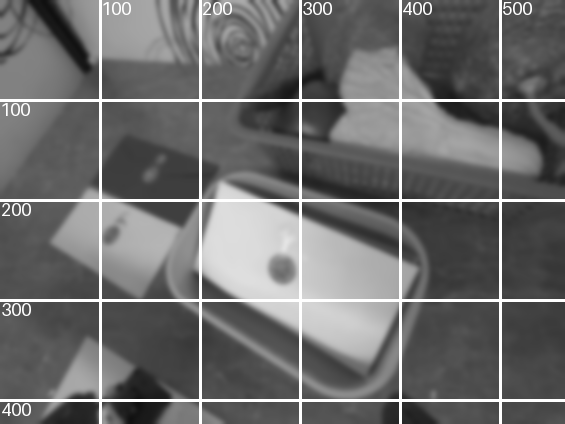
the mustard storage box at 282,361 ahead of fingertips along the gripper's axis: 12.7 centimeters
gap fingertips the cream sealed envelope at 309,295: 21.6 centimeters
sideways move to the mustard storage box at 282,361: right: 3.7 centimeters
